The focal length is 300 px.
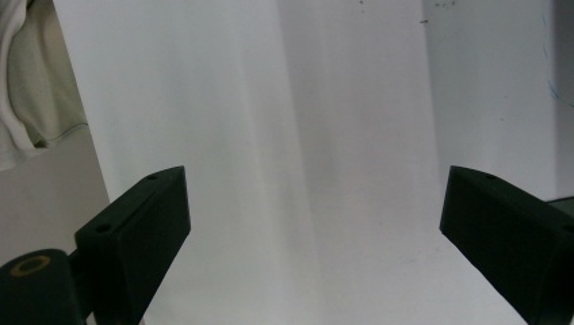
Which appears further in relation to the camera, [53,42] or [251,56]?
[53,42]

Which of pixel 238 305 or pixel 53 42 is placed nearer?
pixel 238 305

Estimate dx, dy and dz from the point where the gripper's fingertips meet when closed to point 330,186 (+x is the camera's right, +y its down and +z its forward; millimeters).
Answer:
(21, 10, 89)

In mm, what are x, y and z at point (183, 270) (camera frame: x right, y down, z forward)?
(-73, 76, 208)

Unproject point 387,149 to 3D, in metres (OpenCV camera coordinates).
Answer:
(0.068, -0.008, 0.198)

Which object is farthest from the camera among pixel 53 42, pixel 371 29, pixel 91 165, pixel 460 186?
pixel 91 165

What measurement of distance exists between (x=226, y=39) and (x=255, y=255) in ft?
0.48

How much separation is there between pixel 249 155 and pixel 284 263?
0.265 feet

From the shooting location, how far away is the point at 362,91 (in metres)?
0.19

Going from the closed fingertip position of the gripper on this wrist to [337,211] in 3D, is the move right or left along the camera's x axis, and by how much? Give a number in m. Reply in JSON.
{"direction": "right", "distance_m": 0.027}

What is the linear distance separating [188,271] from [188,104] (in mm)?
116

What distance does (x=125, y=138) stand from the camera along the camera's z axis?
7.65 inches

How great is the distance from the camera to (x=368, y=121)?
19.5 centimetres

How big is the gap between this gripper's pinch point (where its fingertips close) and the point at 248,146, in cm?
9.2

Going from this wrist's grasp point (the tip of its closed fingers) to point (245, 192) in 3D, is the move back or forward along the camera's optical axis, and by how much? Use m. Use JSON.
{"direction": "forward", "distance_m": 0.088}

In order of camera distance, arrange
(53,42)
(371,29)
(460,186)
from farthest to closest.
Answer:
(53,42), (371,29), (460,186)

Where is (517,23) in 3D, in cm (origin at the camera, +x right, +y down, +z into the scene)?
(14.9, -8.9, 18.8)

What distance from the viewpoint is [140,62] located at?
0.19m

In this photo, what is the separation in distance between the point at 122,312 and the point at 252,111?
0.479 feet

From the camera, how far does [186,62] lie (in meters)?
0.19

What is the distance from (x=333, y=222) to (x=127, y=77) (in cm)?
16.7

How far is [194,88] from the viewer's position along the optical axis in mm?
190

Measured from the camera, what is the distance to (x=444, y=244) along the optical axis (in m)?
0.21

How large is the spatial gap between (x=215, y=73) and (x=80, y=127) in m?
0.28

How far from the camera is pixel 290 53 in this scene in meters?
0.19

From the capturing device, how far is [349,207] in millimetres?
203
